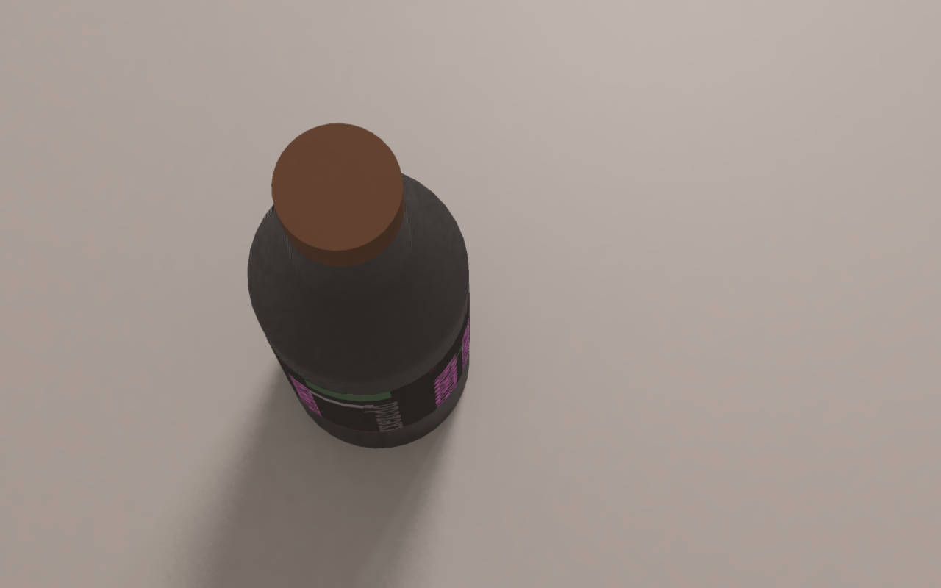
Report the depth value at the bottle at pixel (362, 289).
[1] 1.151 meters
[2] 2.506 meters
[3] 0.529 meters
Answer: [3] 0.529 meters
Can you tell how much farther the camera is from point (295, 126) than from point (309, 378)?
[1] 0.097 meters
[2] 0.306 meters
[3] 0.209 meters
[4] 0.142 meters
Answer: [4] 0.142 meters
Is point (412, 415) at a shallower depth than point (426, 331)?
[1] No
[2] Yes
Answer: [1] No
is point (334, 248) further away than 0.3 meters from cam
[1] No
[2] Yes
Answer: [2] Yes
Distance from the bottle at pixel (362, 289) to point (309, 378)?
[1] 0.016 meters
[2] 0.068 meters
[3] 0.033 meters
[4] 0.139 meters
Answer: [2] 0.068 meters
